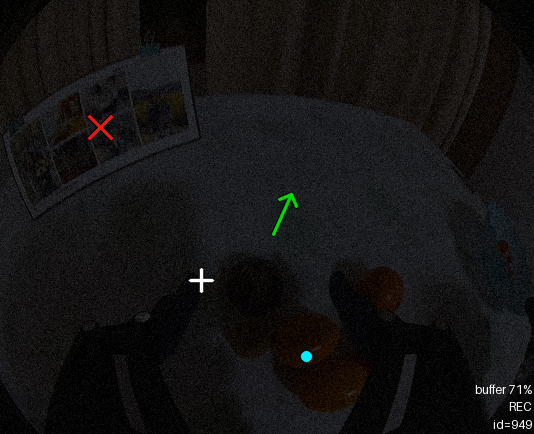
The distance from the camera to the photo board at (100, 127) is 7 inches.
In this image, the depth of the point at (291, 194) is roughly 8 inches.
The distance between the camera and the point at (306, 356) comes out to 4 inches.
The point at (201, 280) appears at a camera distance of 6 inches.
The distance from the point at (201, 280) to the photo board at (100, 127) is 9 inches.
